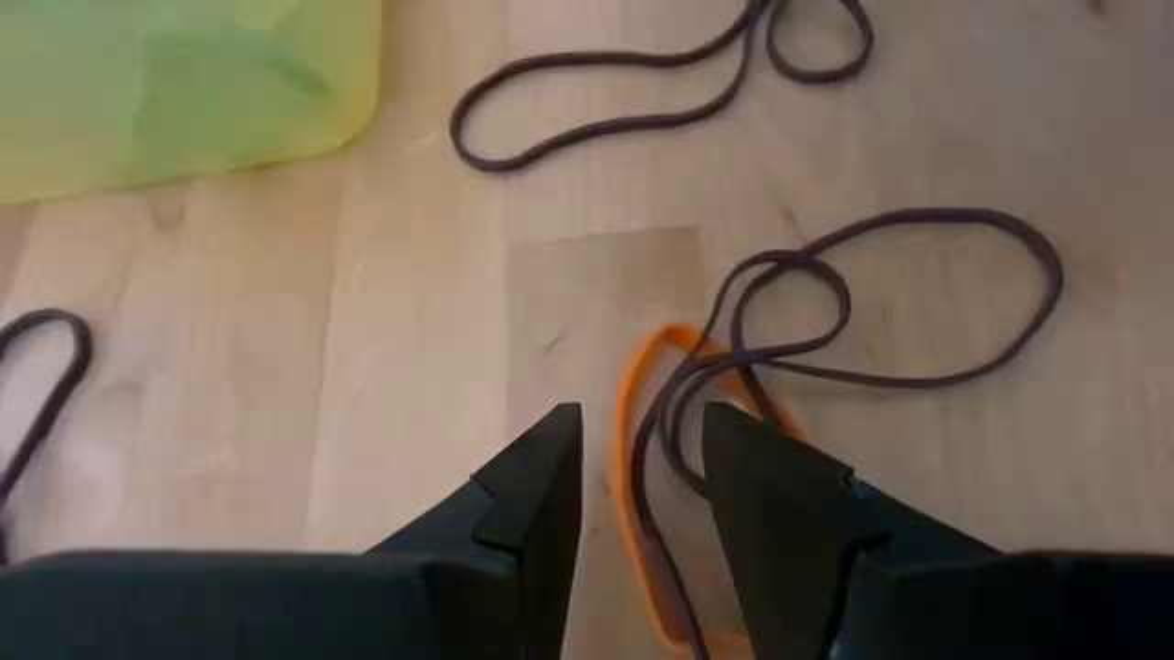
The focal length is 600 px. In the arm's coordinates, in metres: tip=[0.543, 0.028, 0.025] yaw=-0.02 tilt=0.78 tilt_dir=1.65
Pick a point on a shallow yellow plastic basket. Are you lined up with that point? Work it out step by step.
Shallow yellow plastic basket: pixel (160, 88)
Going straight down, the gripper lands at: (649, 463)
Error right in the image ~ -0.110 m
Error up in the image ~ 0.081 m
Image right, in the arm's axes = (cos(yaw), sin(yaw)) = (cos(-0.02), sin(-0.02)) = (1.000, -0.020)
Image up, in the arm's axes = (-sin(yaw), cos(yaw)) = (0.020, 1.000)
Move = error right * image right + error up * image up = -0.110 * (1.000, -0.020) + 0.081 * (0.020, 1.000) = (-0.108, 0.083) m
New position = tip + move = (0.543, 0.028) + (-0.108, 0.083) = (0.435, 0.111) m
Distance to move = sqrt((-0.108)**2 + 0.083**2) = 0.136 m
Lined up (within 0.02 m)? 0.136 >= 0.02, so no
